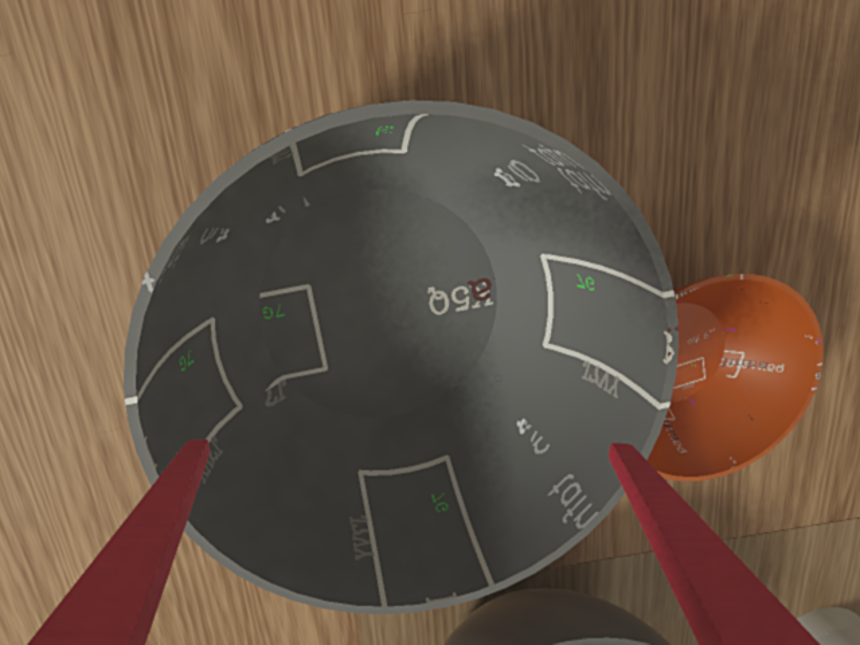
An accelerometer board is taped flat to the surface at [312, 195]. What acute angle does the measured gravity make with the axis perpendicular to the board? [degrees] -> about 48 deg
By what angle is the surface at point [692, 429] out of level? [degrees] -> about 54 deg
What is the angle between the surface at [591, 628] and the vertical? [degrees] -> about 3 deg
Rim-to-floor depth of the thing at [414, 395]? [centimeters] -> about 8 centimetres
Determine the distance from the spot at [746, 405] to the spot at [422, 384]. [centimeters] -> about 15 centimetres
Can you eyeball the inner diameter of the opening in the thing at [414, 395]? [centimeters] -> about 16 centimetres
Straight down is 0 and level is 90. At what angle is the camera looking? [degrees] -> about 23 deg
